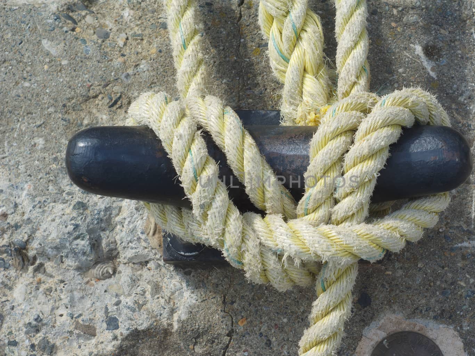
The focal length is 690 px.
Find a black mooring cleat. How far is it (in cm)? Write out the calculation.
Pixel: (282, 152)
Opposite edges: (68, 172), (468, 160)
Span in the image = sqrt((468 - 68)^2 + (172 - 160)^2) = 400 px
Real span: about 37.5 cm
Depth = focal length * real span / span in the image = 690 * 37.5 / 400 = 64.7 cm
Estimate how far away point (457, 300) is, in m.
0.795
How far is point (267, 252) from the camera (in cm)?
66.1
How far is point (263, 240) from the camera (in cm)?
65.3
